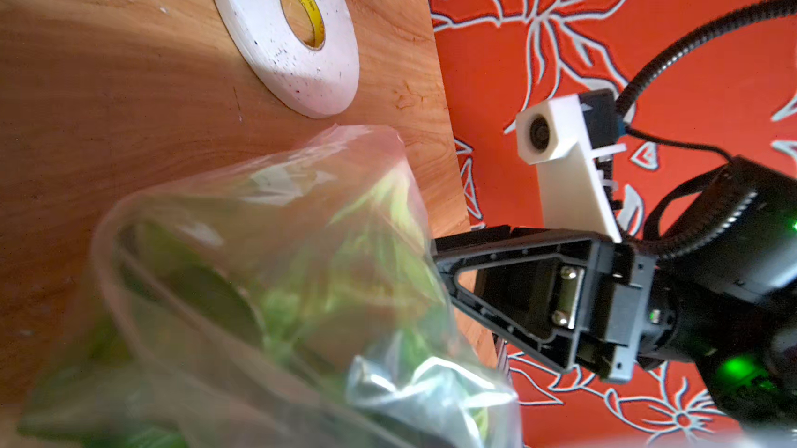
Question: Euclidean distance, fingertips → the tape roll?
Answer: 197 mm

